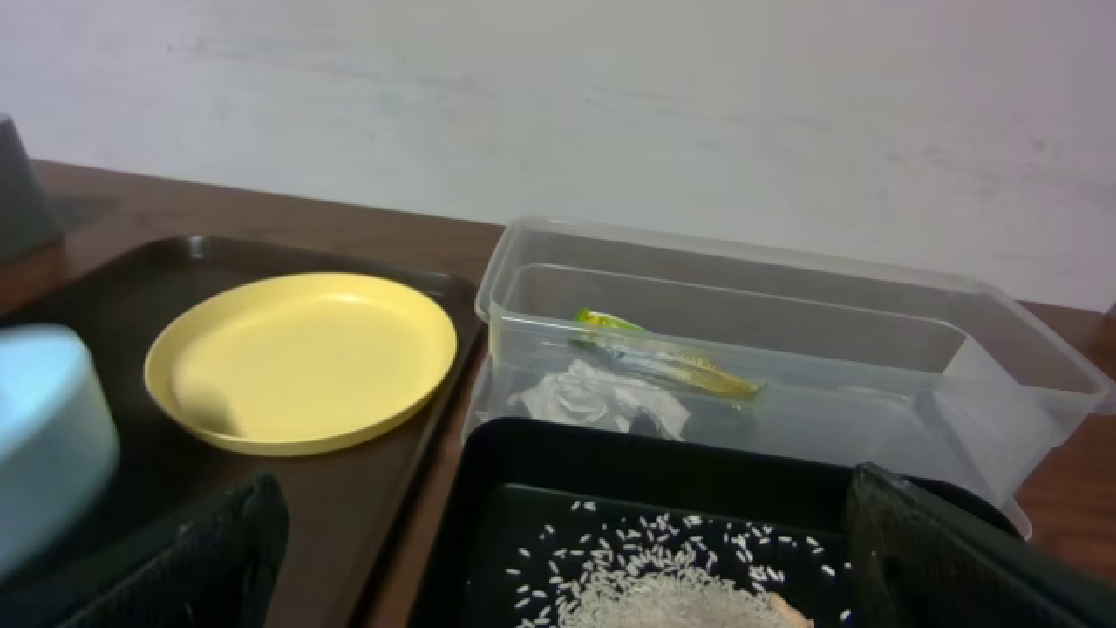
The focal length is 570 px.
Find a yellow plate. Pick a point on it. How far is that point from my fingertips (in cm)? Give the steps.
Where the fingertips would meet: pixel (551, 519), depth ≈ 9.5 cm
Yellow plate: pixel (304, 360), depth ≈ 37.8 cm
Forward = object depth − fingertip depth = 37.8 − 9.5 = 28.3 cm
Right of the fingertips ≈ -16.6 cm
Down from the fingertips ≈ -0.2 cm
Total distance = √(forward² + right² + down²) = √(28.3² + (-16.6)² + (-0.2)²) = 32.8 cm
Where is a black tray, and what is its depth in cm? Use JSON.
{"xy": [346, 485], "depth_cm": 29.8}
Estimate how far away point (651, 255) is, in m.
0.373
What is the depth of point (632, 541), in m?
0.288
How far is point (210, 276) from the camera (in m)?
0.459
